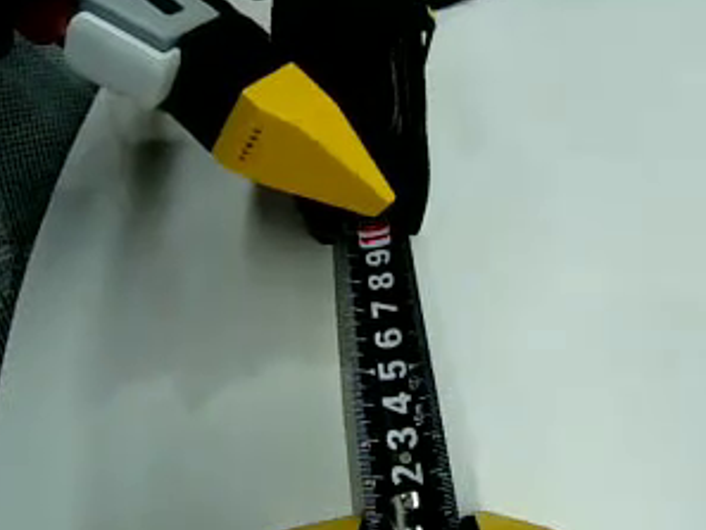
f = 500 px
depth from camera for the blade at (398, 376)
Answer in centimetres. 12.2 cm
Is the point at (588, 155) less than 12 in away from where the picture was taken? Yes
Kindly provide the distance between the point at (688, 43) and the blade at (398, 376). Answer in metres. 0.238 m
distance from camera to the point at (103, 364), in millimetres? 164 mm
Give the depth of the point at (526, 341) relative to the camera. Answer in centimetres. 14.4 cm
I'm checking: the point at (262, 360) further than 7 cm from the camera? Yes
